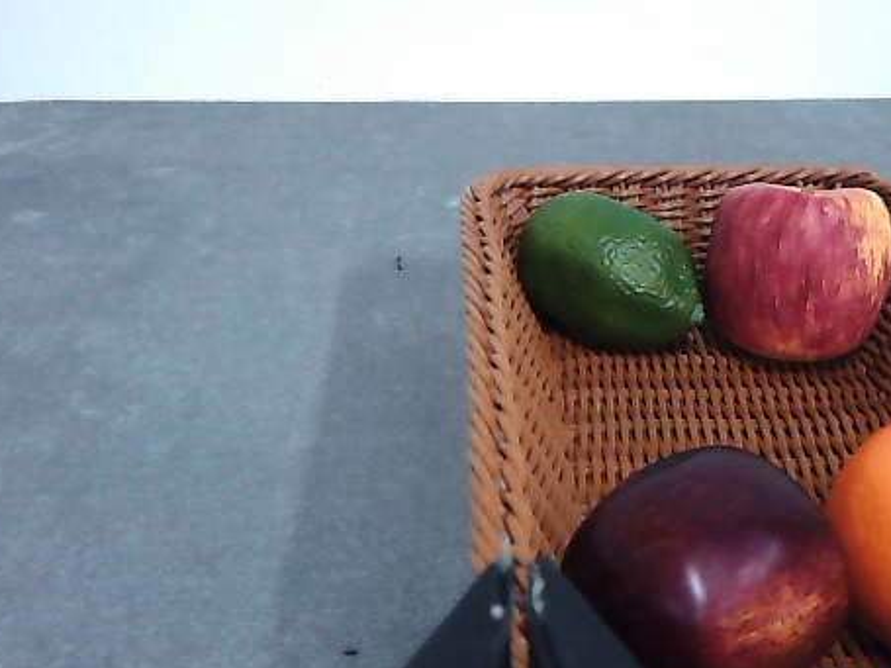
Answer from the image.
Would it be accurate to say the green fruit at pixel (608, 267) is farther from the camera than the dark red apple?
Answer: yes
Turn the image a quarter turn counterclockwise. Which of the dark red apple or the green fruit at pixel (608, 267) would then be further right?
Answer: the dark red apple
To tow the dark red apple further from the centre of the photo, which side of it should the rope be tied to, left or right?
Answer: right
With fake shallow focus locked on the nearest part of the scene, which of the green fruit at pixel (608, 267) or the dark red apple would look softer?
Answer: the green fruit
Relative to the green fruit at pixel (608, 267), is steering to the right a move toward or away from it?
Answer: toward
Scanning this photo from bottom to top, which do you reach first, the dark red apple or the green fruit at pixel (608, 267)?
Answer: the dark red apple
